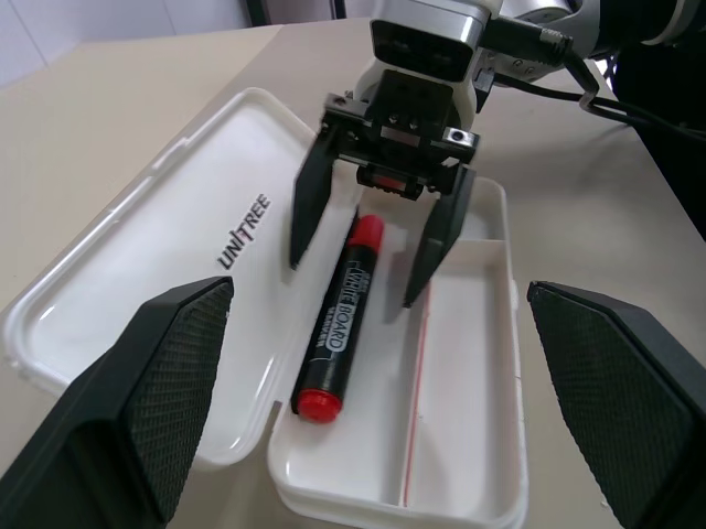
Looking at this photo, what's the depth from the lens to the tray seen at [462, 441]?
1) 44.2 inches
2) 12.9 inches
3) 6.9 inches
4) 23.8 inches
3)
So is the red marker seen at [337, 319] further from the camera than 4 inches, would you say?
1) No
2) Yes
2)
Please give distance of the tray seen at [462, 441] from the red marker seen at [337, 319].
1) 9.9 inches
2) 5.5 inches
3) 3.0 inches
3)
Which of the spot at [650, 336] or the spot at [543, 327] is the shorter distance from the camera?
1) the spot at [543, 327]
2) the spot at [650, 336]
2)
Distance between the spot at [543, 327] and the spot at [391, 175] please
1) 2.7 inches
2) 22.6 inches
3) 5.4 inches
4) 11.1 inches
3)
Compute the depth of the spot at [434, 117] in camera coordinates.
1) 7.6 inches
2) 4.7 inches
1)
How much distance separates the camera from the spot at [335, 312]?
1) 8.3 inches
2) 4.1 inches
1)
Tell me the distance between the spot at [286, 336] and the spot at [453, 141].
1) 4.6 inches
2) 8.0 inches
1)
